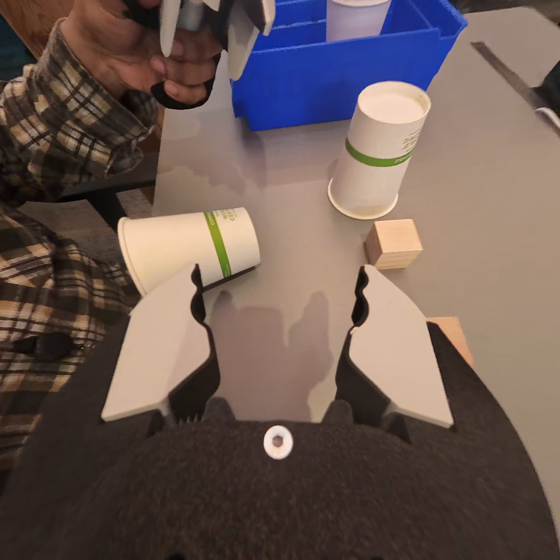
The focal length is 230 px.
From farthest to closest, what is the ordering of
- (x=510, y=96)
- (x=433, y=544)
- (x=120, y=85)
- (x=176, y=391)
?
(x=510, y=96) → (x=120, y=85) → (x=176, y=391) → (x=433, y=544)

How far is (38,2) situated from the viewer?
1.381ft

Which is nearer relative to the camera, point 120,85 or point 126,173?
point 120,85

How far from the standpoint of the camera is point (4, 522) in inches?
1.63

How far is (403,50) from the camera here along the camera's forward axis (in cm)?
29.0

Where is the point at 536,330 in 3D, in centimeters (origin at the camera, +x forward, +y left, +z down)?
(22.8, -24.9, 4.9)

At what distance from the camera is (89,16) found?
17.6 cm

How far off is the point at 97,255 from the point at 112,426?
1.474m

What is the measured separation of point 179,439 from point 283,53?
38.1cm

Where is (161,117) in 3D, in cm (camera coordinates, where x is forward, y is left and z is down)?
(64.4, 32.5, -44.5)

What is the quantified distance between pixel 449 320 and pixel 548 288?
14.5 cm

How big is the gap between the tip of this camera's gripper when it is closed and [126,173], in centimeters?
42.6

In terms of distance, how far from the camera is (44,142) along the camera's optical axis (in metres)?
0.256

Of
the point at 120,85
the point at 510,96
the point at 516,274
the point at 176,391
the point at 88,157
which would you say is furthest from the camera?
the point at 510,96

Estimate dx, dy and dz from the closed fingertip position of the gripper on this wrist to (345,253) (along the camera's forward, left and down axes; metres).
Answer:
(0.132, -0.077, -0.021)

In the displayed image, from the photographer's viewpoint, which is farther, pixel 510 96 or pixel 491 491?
pixel 510 96

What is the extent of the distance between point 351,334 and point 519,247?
0.312 metres

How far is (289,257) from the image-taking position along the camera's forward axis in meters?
0.278

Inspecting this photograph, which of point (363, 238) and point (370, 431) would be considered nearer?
point (370, 431)

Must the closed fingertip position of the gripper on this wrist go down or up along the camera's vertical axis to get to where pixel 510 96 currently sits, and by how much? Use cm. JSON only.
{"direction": "up", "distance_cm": 28.4}

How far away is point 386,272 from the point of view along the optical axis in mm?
263

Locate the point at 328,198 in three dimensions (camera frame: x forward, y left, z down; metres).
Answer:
(0.311, -0.064, -0.108)

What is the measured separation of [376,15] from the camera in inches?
11.94

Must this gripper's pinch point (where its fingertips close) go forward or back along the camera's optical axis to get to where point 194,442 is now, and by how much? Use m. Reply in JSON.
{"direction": "back", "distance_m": 0.095}

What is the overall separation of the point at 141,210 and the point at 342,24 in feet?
4.266

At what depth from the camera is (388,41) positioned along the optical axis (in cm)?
28.0

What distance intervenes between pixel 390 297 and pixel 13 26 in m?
0.814
